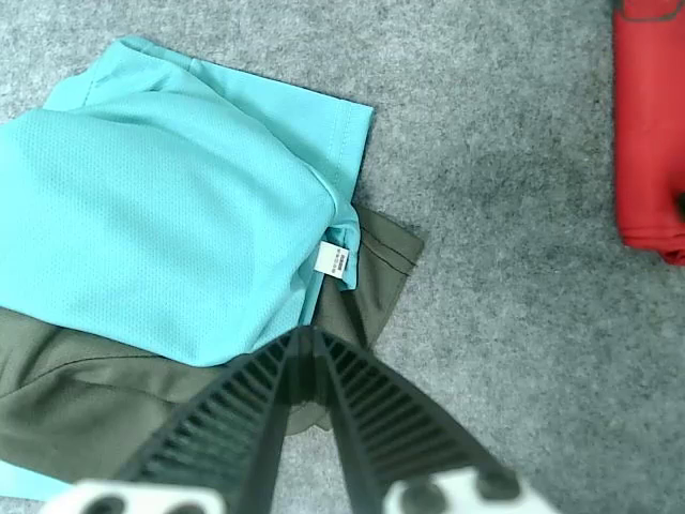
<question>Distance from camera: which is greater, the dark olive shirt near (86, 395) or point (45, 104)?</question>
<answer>Point (45, 104)</answer>
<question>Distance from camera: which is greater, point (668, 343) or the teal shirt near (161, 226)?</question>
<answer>Point (668, 343)</answer>
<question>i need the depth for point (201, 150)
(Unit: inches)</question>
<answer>~7.9 in</answer>
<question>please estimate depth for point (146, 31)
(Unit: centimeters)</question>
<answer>~23.7 cm</answer>
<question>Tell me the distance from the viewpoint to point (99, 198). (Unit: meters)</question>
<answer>~0.178 m</answer>
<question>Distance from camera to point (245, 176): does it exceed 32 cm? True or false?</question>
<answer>False</answer>
